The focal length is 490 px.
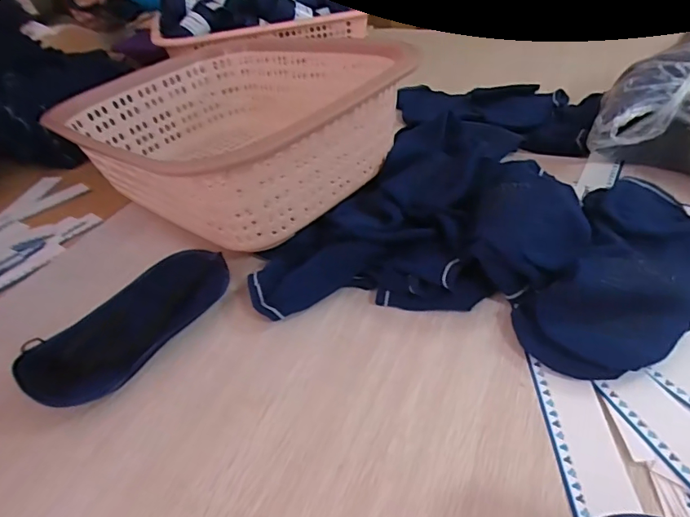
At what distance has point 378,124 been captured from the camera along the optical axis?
0.462 m

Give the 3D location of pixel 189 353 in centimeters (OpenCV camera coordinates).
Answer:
(-12.2, 7.4, 38.8)

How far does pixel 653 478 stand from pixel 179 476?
0.275m

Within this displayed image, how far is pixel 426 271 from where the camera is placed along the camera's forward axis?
383 mm

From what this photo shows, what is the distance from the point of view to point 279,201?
40.4 centimetres

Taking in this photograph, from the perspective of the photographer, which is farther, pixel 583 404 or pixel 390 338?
pixel 390 338

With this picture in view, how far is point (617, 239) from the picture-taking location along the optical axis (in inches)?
14.84

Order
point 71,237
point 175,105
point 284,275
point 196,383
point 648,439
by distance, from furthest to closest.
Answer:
point 175,105 → point 71,237 → point 284,275 → point 196,383 → point 648,439

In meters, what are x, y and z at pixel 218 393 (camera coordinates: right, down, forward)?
(-0.091, 0.097, 0.354)

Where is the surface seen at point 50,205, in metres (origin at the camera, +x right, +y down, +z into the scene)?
(-0.427, -0.078, 0.719)

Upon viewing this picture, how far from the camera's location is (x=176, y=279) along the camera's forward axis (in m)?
0.453

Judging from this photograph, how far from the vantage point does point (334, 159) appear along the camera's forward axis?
0.428m

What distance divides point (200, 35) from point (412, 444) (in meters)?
0.840

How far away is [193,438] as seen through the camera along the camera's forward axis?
1.088 ft

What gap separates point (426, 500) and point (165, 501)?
155mm

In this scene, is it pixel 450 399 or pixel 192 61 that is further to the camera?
pixel 192 61

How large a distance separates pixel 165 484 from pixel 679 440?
30.4 cm

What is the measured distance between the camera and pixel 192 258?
47.9 centimetres

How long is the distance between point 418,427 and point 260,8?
827 mm

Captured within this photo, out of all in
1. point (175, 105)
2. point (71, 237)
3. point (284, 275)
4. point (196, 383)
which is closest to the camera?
point (196, 383)

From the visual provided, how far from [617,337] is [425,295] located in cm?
13.1

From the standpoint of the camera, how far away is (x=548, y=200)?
373 millimetres

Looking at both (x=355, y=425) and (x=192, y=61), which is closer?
(x=355, y=425)
